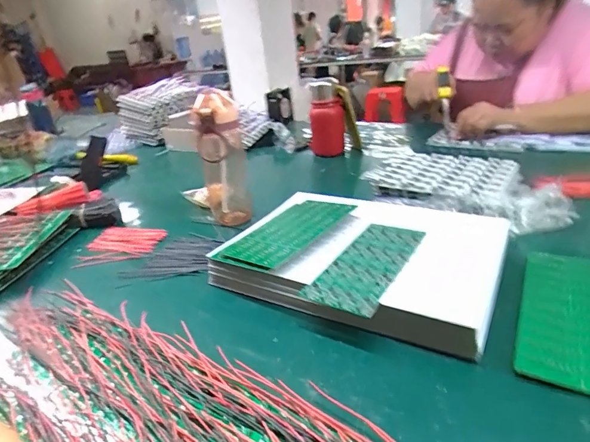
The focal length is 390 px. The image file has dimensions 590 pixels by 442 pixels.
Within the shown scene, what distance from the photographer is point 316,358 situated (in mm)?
379

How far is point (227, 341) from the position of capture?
0.409 m

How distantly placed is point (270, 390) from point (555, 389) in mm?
233

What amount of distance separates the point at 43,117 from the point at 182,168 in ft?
2.430

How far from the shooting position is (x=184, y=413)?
0.325 metres

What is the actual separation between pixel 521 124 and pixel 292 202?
570 millimetres

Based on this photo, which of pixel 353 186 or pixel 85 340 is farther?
pixel 353 186

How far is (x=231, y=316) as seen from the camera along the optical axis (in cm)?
44.5

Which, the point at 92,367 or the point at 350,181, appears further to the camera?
the point at 350,181

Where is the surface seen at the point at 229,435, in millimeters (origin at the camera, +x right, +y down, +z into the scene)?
(-51, 166, 302)

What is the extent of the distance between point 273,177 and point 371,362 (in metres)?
0.815

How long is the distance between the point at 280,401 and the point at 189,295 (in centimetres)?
20.8

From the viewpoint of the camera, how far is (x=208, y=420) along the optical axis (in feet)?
1.037

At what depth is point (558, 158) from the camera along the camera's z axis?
2.589ft

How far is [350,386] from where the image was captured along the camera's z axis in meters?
0.343

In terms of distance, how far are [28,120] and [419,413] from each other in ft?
5.446

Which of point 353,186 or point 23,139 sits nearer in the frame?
point 353,186

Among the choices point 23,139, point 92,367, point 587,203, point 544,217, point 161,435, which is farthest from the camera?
point 23,139

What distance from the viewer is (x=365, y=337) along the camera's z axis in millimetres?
397

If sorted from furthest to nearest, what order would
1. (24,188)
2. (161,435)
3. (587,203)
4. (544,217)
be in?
(24,188), (587,203), (544,217), (161,435)

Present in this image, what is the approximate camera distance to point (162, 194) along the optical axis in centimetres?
124.1

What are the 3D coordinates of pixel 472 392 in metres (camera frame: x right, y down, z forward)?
(0.149, 0.144, 0.326)

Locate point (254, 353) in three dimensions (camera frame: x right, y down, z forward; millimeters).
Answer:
(-41, 133, 390)
